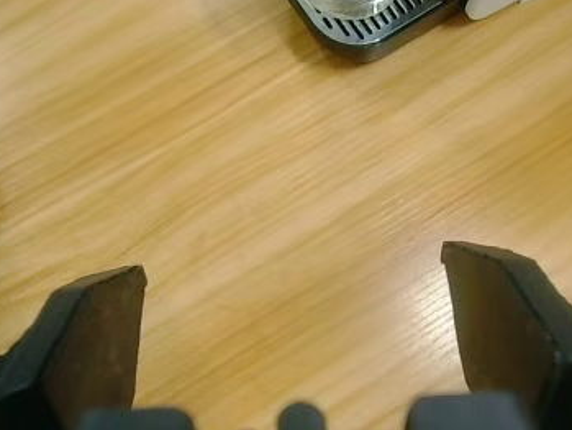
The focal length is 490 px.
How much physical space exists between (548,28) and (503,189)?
0.116m

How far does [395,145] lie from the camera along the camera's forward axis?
31.6cm

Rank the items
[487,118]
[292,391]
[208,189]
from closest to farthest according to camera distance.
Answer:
[292,391]
[208,189]
[487,118]

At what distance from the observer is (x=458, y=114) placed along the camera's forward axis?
324 millimetres

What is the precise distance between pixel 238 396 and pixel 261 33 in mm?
227

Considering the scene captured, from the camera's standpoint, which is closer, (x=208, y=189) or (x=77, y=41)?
(x=208, y=189)

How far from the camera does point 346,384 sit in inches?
10.66

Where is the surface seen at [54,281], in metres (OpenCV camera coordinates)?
(-0.135, 0.039, 0.283)

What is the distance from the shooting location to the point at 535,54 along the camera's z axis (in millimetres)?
339

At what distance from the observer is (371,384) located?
0.271m

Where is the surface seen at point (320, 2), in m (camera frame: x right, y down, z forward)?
(0.020, -0.118, 0.303)

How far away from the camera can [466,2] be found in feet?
1.077

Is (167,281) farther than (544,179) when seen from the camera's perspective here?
No

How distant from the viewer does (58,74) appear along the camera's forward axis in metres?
0.321

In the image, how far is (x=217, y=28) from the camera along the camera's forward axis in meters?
0.335

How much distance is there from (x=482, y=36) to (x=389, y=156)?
104mm

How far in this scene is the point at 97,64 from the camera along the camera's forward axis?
325 millimetres

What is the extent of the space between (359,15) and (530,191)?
0.484ft

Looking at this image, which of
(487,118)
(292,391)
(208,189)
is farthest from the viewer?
(487,118)

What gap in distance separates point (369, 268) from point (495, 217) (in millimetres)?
85

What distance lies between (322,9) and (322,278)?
0.510 feet

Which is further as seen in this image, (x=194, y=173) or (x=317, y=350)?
(x=194, y=173)

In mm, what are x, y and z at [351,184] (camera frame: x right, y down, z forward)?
(40, -18, 308)
